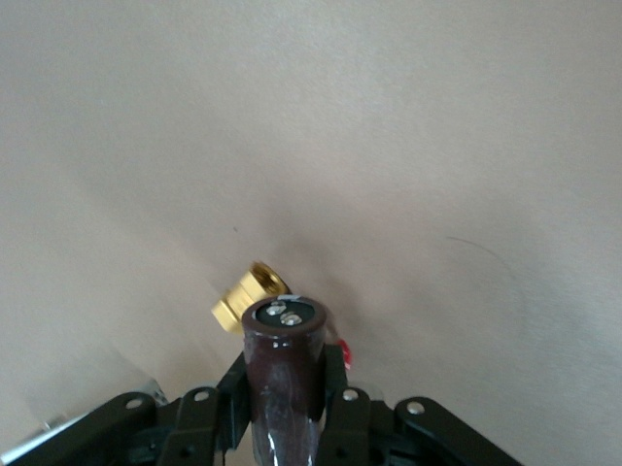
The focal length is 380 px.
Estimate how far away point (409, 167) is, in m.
0.19
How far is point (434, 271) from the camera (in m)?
0.20
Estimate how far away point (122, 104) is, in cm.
21.5
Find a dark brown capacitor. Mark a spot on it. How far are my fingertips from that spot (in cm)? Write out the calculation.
Where the fingertips would meet: at (290, 379), depth ~ 16.4 cm
Dark brown capacitor: at (284, 369), depth ~ 12.3 cm
Ahead = object depth - fingertip depth = 12.3 - 16.4 = -4.1 cm
Right of the fingertips ~ 0.1 cm
Down from the fingertips ~ -1.9 cm
Straight-line distance = sqrt(ahead**2 + right**2 + down**2) = sqrt((-4.1)**2 + 0.1**2 + (-1.9)**2) = 4.5 cm
